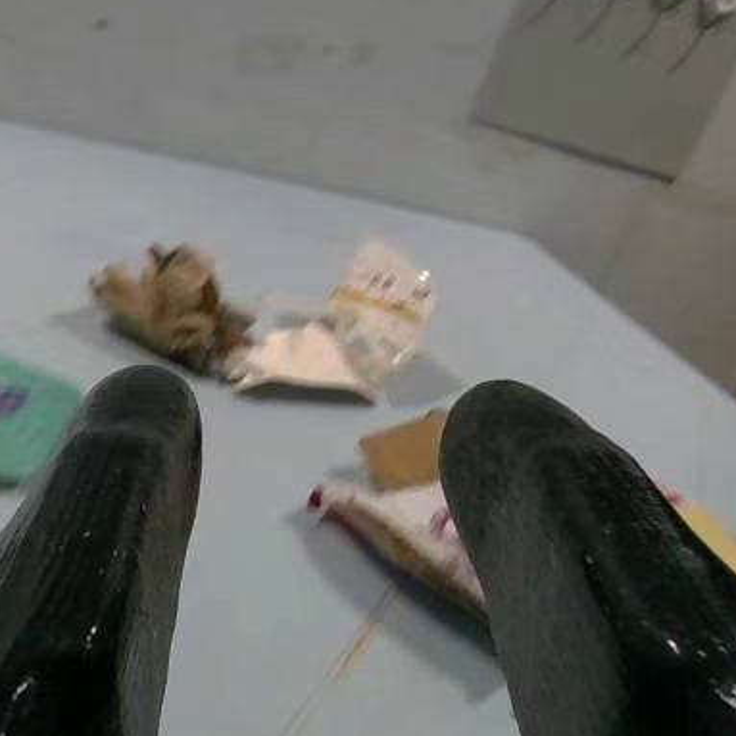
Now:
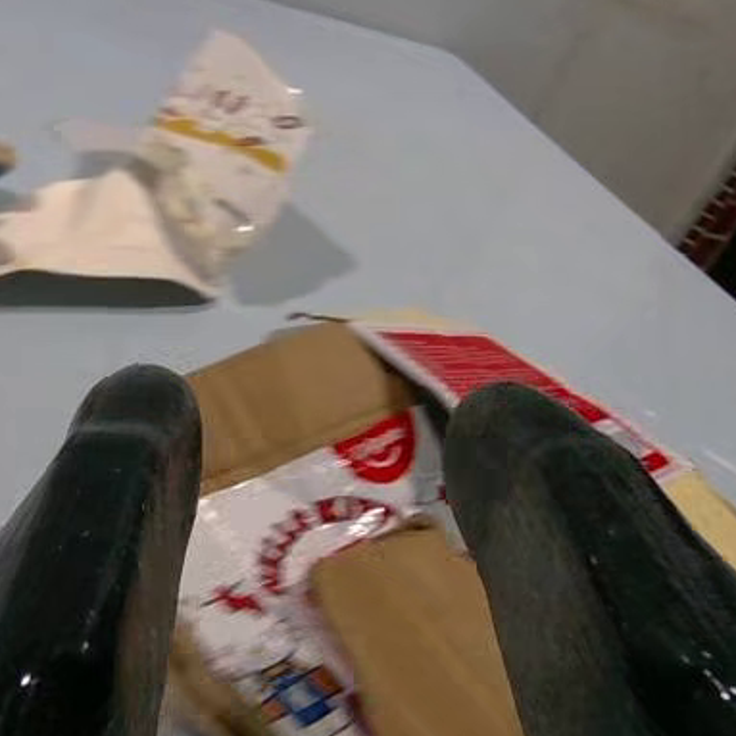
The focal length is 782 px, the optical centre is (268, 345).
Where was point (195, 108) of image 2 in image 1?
[362, 285]
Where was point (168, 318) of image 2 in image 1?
[352, 412]
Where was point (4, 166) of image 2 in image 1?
[253, 319]
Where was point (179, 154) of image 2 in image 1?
[354, 314]
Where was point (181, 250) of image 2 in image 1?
[357, 372]
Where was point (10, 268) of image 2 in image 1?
[263, 379]
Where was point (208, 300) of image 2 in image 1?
[373, 403]
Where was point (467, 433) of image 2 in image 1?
on the gripper
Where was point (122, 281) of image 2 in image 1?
[322, 390]
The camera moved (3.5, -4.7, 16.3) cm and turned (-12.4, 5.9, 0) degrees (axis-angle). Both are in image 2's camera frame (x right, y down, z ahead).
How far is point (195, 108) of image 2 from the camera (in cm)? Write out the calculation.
Same point in image 1: (362, 285)
Lens distortion: small
Corrected for the turn = (362, 285) rotated by (12.4, -5.9, 0) degrees = (283, 110)
Shift in x = 283 - 195 = 88 px
Pixels from centre = 283 - 268 = 15 px
Depth = (focal length · move right - pixels from centre · move ahead) / shift = (782 · 3.5 - 15 · 16.3) / 88 = (2737 - 244.5) / 88 = 2492.5 / 88 = 28.3 cm
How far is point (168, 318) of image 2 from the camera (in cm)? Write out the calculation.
Same point in image 1: (352, 412)
Lens distortion: small
Corrected for the turn = (352, 412) rotated by (12.4, -5.9, 0) degrees = (271, 242)
Shift in x = 271 - 168 = 103 px
Pixels from centre = 271 - 268 = 3 px
Depth = (focal length · move right - pixels from centre · move ahead) / shift = (782 · 3.5 - 3 · 16.3) / 103 = (2737 - 48.9) / 103 = 2688.1 / 103 = 26.1 cm
